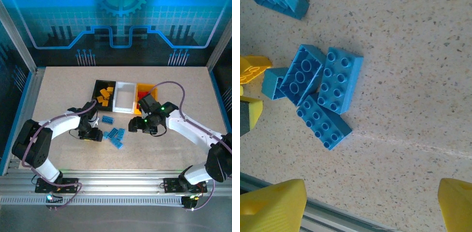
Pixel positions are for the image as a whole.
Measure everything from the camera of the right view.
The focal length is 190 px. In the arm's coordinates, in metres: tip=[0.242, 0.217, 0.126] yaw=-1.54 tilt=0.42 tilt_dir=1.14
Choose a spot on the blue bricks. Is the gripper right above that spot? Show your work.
Blue bricks: at (340, 80)
Where the gripper would land: (413, 122)
Offset right in the picture ≈ -0.071 m
Offset up in the picture ≈ 0.044 m
Picture right, in the arm's axes = (cos(yaw), sin(yaw)) = (cos(-1.54), sin(-1.54)) = (0.031, -1.000)
Picture up, in the arm's axes = (-sin(yaw), cos(yaw)) = (1.000, 0.031)
Move = offset right × picture right + offset up × picture up = -0.071 × (0.031, -1.000) + 0.044 × (1.000, 0.031) = (0.042, 0.072) m
Goal = tip + move = (0.242, 0.217) + (0.042, 0.072) = (0.284, 0.289) m
Distance to move = √(0.042² + 0.072²) = 0.083 m
Lined up (within 0.02 m)? 0.083 ≥ 0.02, so no
